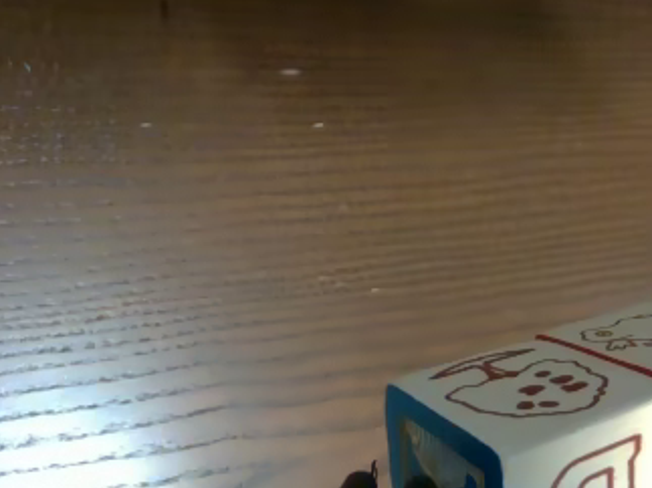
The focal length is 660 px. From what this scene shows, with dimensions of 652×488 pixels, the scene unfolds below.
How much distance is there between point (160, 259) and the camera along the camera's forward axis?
7.65 inches

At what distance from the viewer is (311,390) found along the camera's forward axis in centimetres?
22.1

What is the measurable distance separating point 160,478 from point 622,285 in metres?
0.20

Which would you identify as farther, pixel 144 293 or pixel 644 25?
pixel 644 25

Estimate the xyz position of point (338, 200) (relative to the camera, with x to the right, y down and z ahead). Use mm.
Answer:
(4, -14, 212)

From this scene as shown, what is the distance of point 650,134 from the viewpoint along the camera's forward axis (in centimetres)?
25.8

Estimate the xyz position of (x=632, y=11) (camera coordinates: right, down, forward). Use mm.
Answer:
(117, -89, 242)

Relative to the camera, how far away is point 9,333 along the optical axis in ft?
0.60

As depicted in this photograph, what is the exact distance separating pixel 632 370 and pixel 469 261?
0.456 feet

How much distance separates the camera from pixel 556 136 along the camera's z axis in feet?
0.79

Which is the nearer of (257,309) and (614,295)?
(257,309)

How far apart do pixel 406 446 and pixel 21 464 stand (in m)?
0.14

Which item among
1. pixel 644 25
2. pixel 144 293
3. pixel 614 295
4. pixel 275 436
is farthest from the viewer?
pixel 614 295

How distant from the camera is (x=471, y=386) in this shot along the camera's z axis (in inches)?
3.88

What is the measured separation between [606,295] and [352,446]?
12.5 cm

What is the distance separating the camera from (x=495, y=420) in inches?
3.45

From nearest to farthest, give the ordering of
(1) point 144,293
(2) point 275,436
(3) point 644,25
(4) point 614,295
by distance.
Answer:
1. (1) point 144,293
2. (2) point 275,436
3. (3) point 644,25
4. (4) point 614,295

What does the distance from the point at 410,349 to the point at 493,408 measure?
0.469ft

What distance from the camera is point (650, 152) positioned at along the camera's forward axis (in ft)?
0.85

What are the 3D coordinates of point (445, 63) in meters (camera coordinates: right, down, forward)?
(0.040, -0.060, 0.217)

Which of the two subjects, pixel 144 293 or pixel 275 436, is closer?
pixel 144 293

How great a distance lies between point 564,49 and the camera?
9.19 inches

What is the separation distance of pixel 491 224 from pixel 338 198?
0.203 ft
